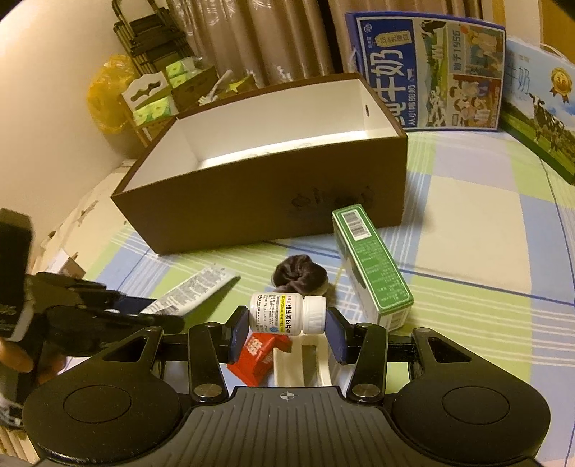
**Question:** Verify: the red packet near (259, 354) has smaller depth from the camera than the spot at (86, 126).
**Answer:** yes

**Question:** Tell me the distance between the red packet near (259, 354) and the white plastic clip near (297, 359). Use m. Tell me briefly.
**Answer:** Roughly 0.033 metres.

**Question:** Depth to the white plastic clip near (297, 359), please. Use m. Tell me briefly.
**Answer:** It's roughly 0.204 metres from the lens.

**Question:** Can you tell how far the spot at (293, 25) is from the camera, in m? Tell me briefly.
**Answer:** Depth: 1.094 metres.

**Question:** What distance is there between the spot at (115, 174) and the spot at (179, 58), in m? Tell me briefly.
**Answer:** Best guess: 0.965 metres.

**Question:** please estimate depth for the spot at (304, 206)
Use m. Tell me briefly.
**Answer:** The depth is 0.283 metres.

**Question:** How far off is the spot at (74, 252) from whoever took this picture, in m? Tell me briefly.
**Answer:** The camera is 0.980 metres from the spot at (74, 252).

